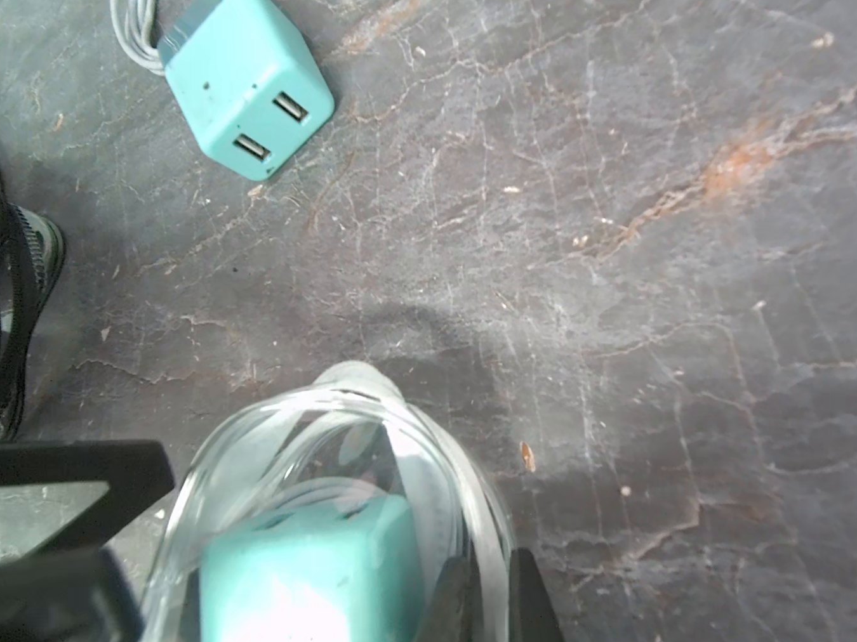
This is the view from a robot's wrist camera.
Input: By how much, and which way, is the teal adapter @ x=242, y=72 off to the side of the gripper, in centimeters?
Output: My estimate is 7.2 cm to the left.
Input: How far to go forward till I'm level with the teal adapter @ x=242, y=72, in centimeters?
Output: Roughly 8.3 cm.
